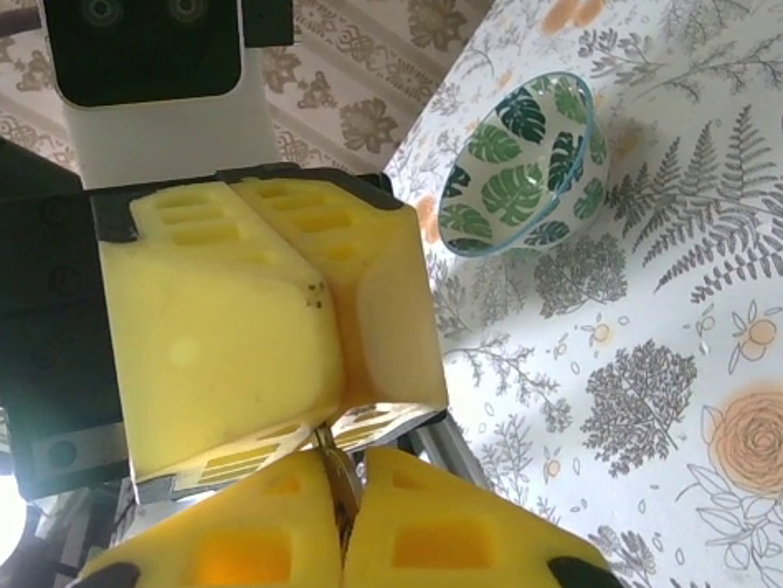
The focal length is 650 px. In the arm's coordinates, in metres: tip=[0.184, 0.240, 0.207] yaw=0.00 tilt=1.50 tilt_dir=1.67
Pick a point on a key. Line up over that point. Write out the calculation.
Key: pixel (329, 451)
Going straight down, the gripper lands at: (341, 486)
Gap right in the picture ≈ 0.007 m
Gap up in the picture ≈ -0.001 m
Picture right, in the arm's axes = (cos(yaw), sin(yaw)) = (cos(0.00), sin(0.00)) = (1.000, 0.000)
Picture up, in the arm's axes = (-sin(yaw), cos(yaw)) = (0.000, 1.000)
Move = gap right × picture right + gap up × picture up = 0.007 × (1.000, 0.000) + (-0.001) × (0.000, 1.000) = (0.007, -0.001) m
New position = tip + move = (0.184, 0.240) + (0.007, -0.001) = (0.191, 0.239) m
Length of the move = √(0.007² + (-0.001)²) = 0.007 m
Lined up before the move (within 0.02 m)? 0.007 < 0.02, so yes
